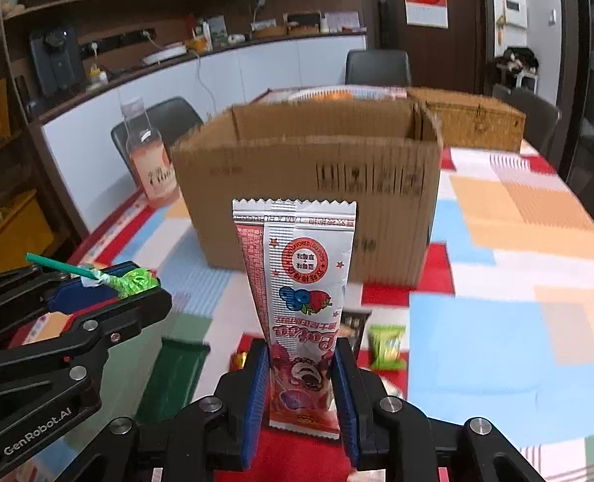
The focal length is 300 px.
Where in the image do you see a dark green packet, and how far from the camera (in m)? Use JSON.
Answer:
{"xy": [174, 374], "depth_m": 0.228}

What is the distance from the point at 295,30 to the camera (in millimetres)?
1762

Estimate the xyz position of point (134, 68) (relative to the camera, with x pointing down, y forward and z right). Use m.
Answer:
(-0.966, 1.300, -0.881)

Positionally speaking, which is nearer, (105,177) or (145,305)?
(145,305)

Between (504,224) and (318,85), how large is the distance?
1.868m

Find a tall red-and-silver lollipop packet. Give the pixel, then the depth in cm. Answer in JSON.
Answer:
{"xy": [300, 291], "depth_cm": 9.9}

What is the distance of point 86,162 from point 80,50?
80.2 cm

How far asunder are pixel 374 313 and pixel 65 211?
1161 millimetres

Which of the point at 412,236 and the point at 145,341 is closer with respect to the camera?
the point at 412,236

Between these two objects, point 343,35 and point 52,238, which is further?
point 343,35

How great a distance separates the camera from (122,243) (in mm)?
421

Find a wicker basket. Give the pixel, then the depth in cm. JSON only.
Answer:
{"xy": [471, 120], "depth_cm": 50.8}

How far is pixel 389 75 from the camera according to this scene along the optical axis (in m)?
1.501

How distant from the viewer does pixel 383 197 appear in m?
0.228

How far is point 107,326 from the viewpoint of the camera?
0.342 feet

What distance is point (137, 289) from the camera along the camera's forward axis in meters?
0.133

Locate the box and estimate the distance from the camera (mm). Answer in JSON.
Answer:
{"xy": [314, 186], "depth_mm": 238}

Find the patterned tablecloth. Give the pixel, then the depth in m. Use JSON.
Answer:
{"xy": [516, 301], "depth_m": 0.250}

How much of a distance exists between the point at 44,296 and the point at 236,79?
6.976ft

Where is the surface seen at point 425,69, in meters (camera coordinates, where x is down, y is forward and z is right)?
(-1.397, 1.996, 1.013)

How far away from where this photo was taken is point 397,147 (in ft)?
0.651

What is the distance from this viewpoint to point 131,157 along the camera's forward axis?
1.429ft
